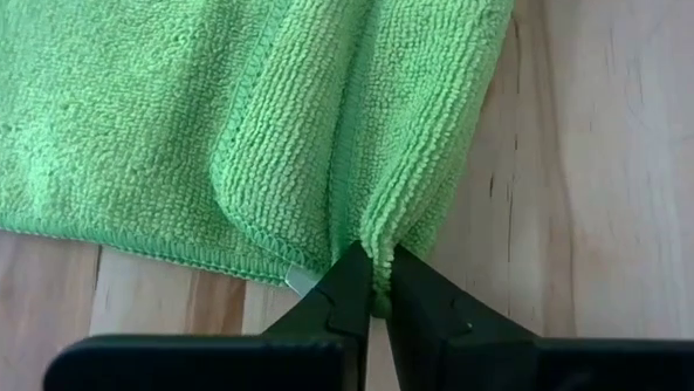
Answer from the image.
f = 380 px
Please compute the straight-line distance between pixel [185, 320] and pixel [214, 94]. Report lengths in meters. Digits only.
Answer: 0.067
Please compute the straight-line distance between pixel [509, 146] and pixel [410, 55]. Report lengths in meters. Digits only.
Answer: 0.042
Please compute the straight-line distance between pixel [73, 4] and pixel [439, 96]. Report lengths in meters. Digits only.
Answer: 0.122
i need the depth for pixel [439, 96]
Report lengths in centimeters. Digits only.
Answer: 10.4
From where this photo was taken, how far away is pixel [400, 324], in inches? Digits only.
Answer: 3.3
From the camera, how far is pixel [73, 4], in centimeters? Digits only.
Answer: 12.4
